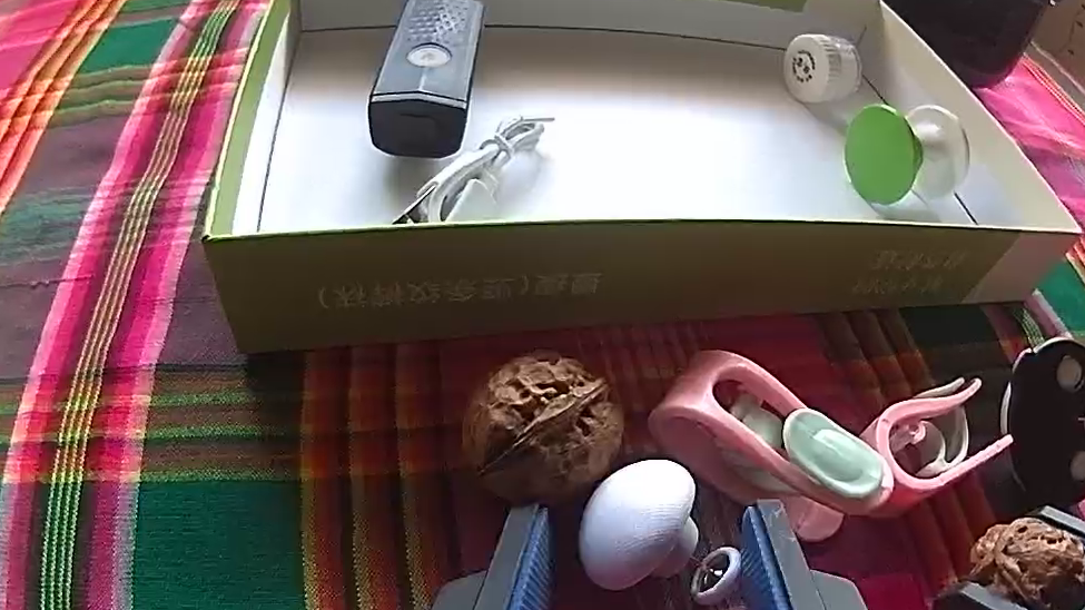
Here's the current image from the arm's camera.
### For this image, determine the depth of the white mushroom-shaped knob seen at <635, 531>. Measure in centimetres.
11.2 centimetres.

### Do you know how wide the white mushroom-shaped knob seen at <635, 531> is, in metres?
0.019 metres.

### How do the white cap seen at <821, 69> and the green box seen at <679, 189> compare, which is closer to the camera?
The green box.

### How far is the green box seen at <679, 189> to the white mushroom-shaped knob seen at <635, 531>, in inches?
4.6 inches.

